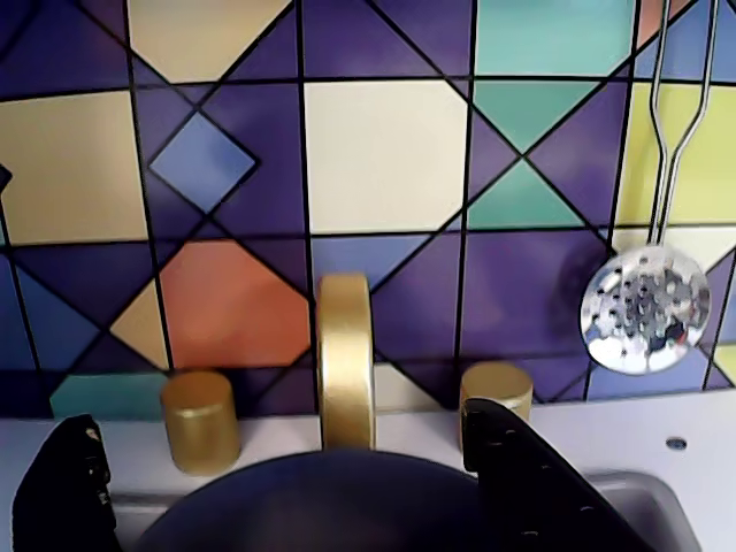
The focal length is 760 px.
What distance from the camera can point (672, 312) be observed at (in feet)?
1.81

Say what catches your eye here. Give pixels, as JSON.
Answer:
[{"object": "silver skimmer", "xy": [642, 307]}, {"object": "gray recipient", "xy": [334, 506]}, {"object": "gold faucet", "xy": [345, 357]}]
